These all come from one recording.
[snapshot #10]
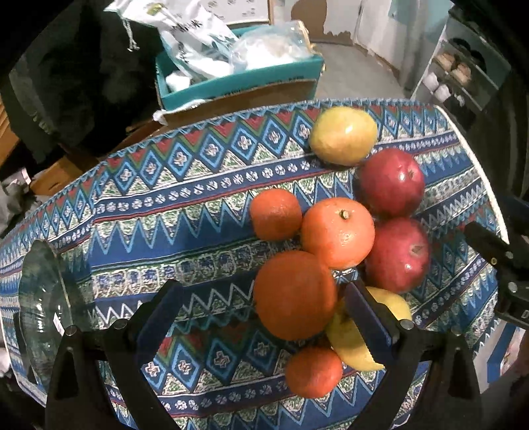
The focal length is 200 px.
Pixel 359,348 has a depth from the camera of 10.8 cm.
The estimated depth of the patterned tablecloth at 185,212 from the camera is 19.0 cm.
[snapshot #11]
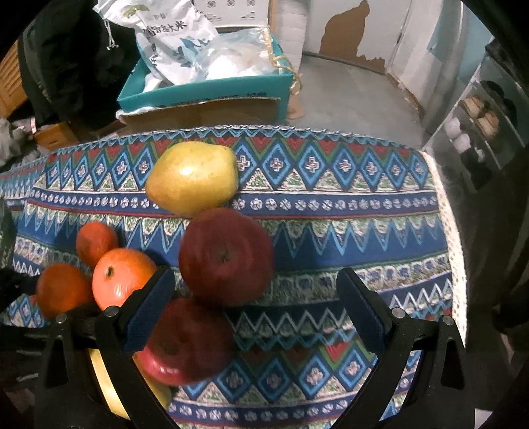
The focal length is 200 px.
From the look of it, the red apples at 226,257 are 12.0 cm from the camera.
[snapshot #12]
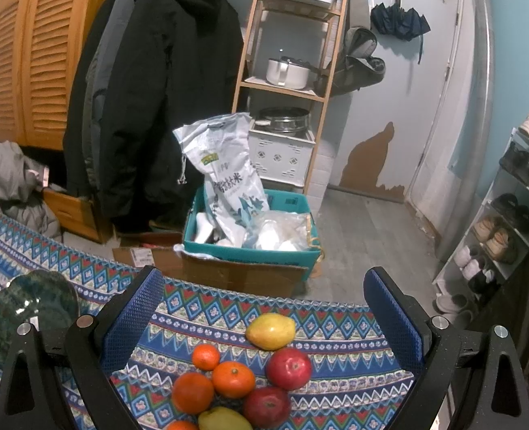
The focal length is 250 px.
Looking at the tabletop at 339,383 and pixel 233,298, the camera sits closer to the tabletop at 339,383.
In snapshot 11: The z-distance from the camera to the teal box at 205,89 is 31.2 cm.
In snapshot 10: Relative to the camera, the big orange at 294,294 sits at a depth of 11.8 cm.
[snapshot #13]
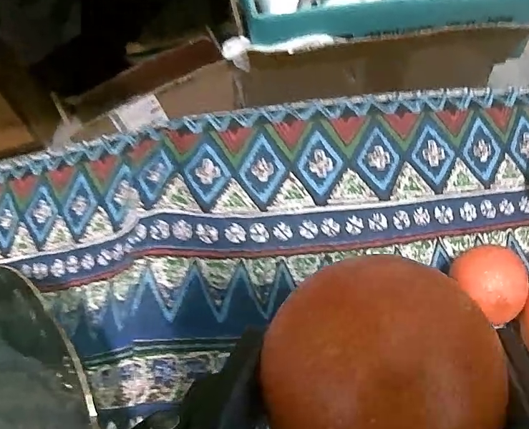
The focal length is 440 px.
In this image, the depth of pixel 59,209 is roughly 28.8 cm.
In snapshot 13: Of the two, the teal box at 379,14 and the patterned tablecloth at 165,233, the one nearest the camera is the patterned tablecloth.
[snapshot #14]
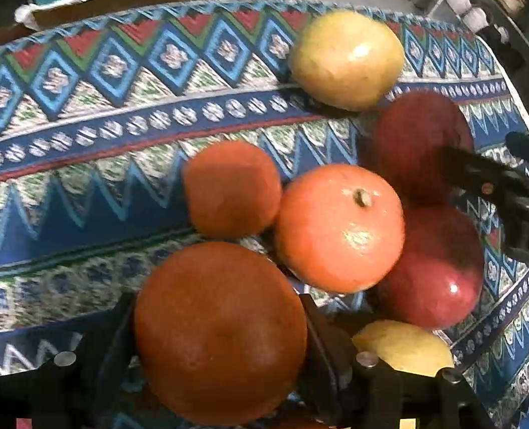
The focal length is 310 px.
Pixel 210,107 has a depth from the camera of 16.9 cm.
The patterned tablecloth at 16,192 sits 11.9 cm from the camera.
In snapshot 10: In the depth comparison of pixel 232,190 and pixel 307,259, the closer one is pixel 307,259.
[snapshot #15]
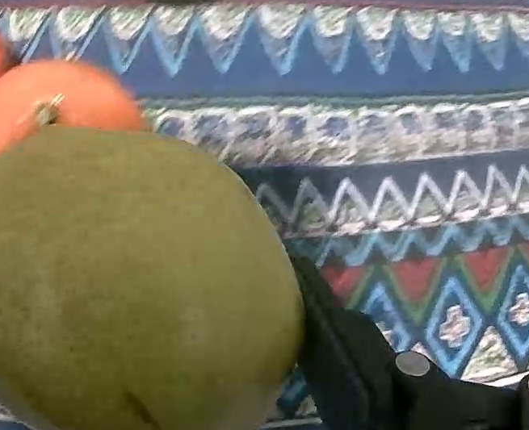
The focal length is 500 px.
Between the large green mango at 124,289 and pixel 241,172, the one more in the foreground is the large green mango at 124,289.
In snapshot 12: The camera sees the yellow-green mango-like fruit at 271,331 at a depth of 36.3 cm.
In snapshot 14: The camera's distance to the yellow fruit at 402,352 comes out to 11.2 cm.
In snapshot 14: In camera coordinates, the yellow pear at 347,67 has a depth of 14.9 cm.
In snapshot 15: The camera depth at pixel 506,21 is 23.7 cm.
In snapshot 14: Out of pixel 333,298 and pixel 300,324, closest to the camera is pixel 300,324.
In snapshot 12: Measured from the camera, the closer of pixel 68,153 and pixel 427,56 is pixel 68,153.
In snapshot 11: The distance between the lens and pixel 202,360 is 10.0 cm.
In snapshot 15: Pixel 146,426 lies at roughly 8.5 cm from the camera.
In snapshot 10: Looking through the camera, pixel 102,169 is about 19.3 cm away.
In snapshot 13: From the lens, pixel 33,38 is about 43.8 cm away.
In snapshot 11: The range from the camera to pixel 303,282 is 17.0 cm.
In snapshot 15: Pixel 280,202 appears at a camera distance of 20.0 cm.
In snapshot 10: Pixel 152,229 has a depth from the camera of 17.9 cm.
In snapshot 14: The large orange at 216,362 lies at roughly 7.4 cm from the camera.
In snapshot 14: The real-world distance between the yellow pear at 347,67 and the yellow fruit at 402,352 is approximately 14.1 cm.
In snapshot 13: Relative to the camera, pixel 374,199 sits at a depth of 26.1 cm.
